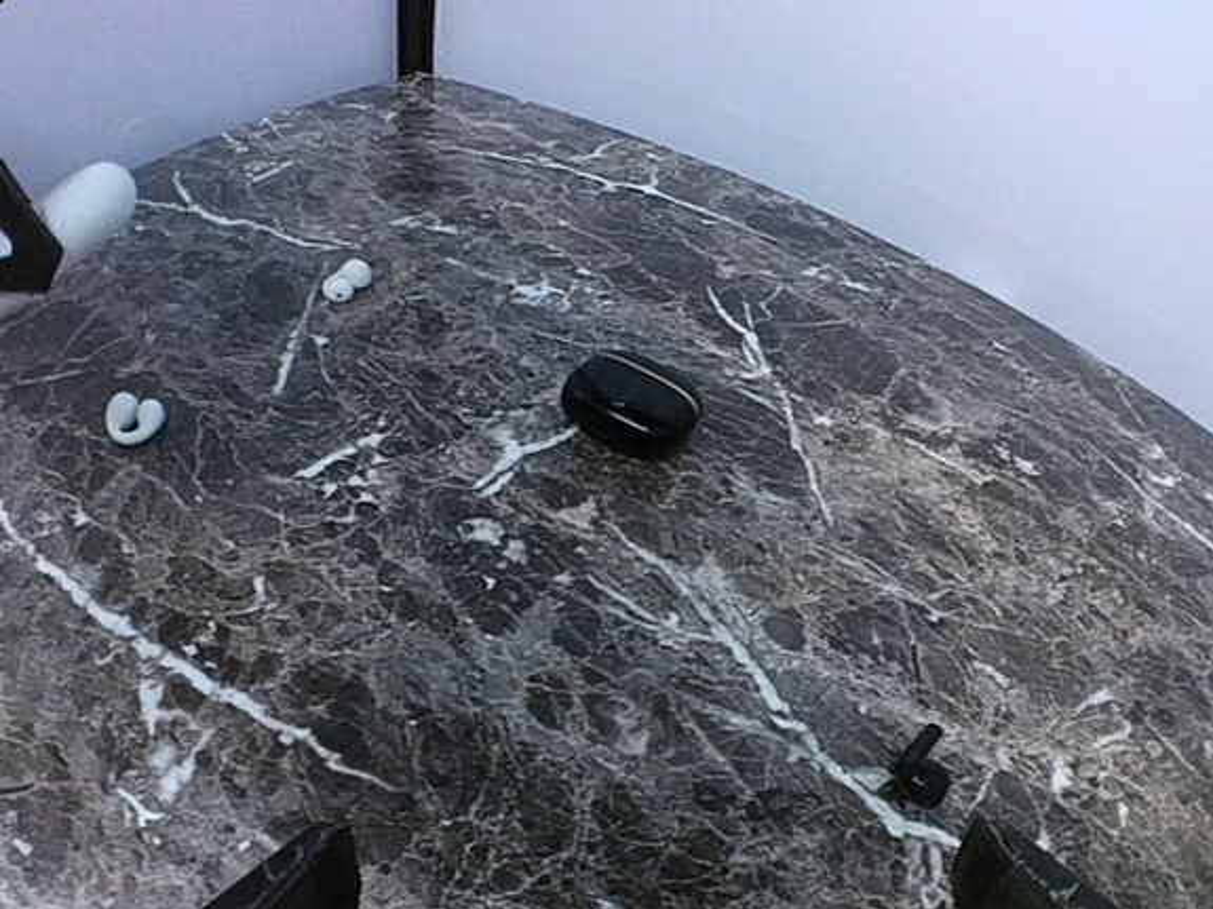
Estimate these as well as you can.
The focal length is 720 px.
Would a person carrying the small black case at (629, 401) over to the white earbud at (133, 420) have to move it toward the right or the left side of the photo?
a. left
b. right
a.
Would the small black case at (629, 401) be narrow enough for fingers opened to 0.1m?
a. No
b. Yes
b.
